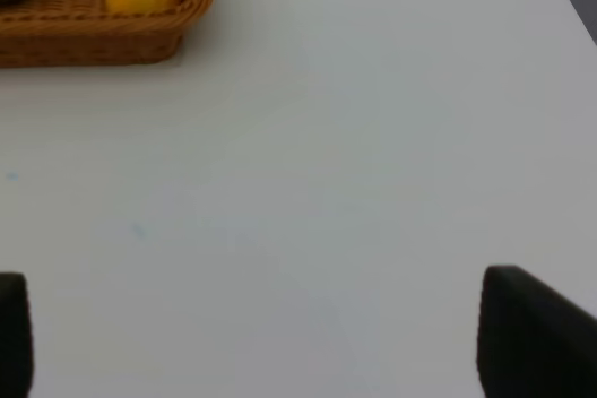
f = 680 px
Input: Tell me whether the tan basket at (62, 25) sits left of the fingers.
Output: yes
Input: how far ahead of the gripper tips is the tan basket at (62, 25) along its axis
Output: 365 millimeters
